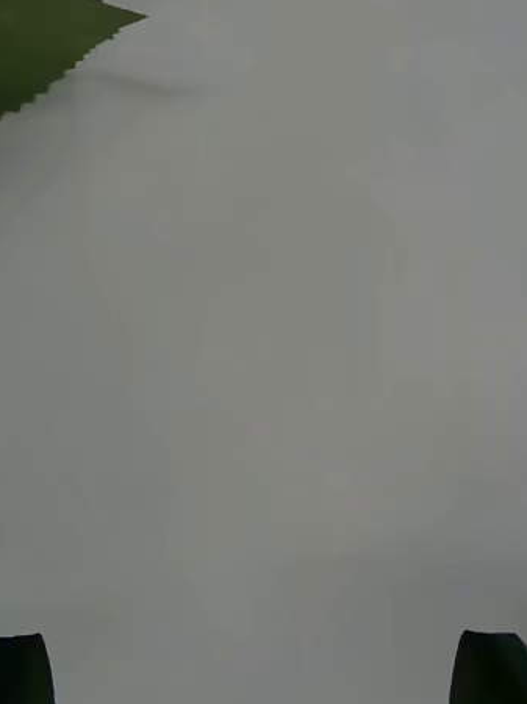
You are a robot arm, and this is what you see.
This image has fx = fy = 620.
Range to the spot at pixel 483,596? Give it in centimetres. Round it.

Looks like 27 centimetres.

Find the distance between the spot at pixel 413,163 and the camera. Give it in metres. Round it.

Its depth is about 0.23 metres.

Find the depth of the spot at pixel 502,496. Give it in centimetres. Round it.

Roughly 26 centimetres.

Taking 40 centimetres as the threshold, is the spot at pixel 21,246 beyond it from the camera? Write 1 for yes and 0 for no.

0

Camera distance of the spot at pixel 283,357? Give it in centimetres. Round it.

24 centimetres or so.

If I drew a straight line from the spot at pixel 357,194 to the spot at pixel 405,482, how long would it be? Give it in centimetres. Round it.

Estimated: 12 centimetres.

